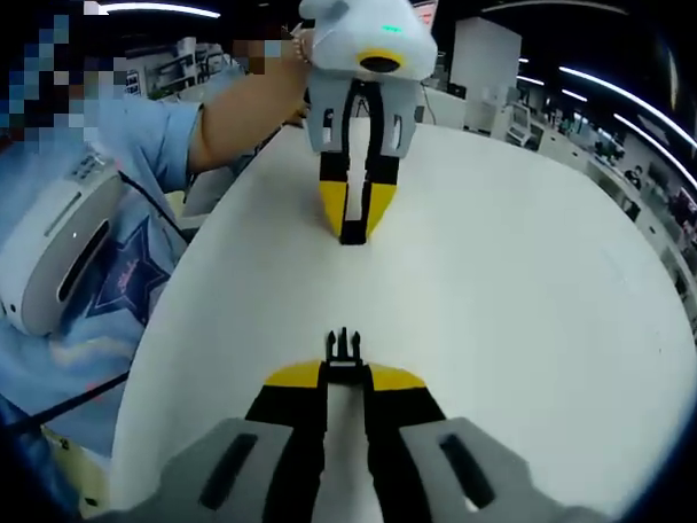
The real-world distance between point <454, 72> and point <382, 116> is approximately 520.7 cm.
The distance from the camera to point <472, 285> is 16.7 cm.
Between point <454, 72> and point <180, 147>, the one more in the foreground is point <180, 147>.
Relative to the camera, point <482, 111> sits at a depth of 316.2 cm.
